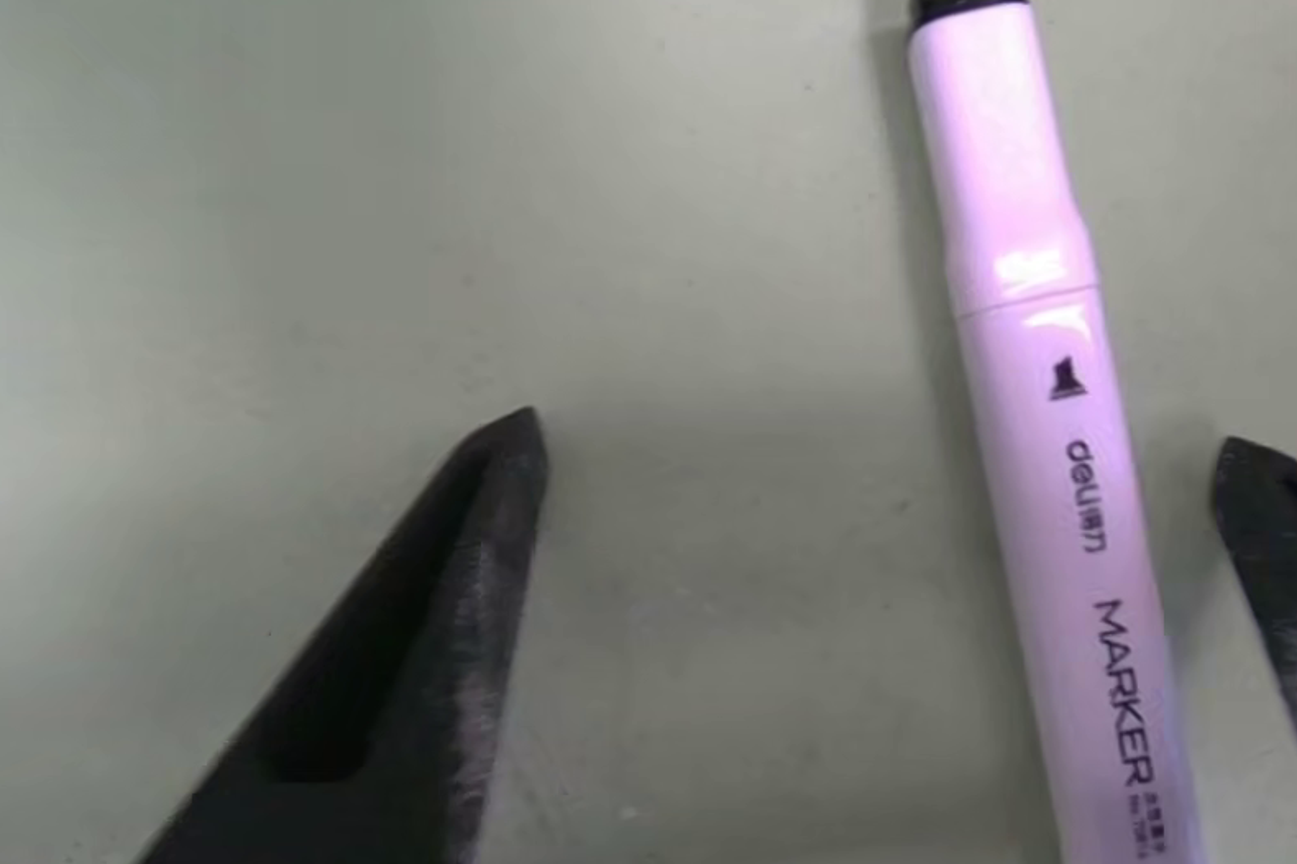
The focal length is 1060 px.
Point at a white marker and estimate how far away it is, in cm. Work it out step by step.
Location: (1082, 556)
Edge pixels: (997, 531), (1142, 502)
Size in pixels = √((1142 − 997)² + (531 − 502)²) = 148 px
Real size ≈ 1.6 cm
Depth = focal length × real size / size in pixels = 1060 × 1.6 / 148 = 11.5 cm
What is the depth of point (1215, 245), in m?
0.127
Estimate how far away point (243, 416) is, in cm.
12.4
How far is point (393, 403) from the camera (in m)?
0.125
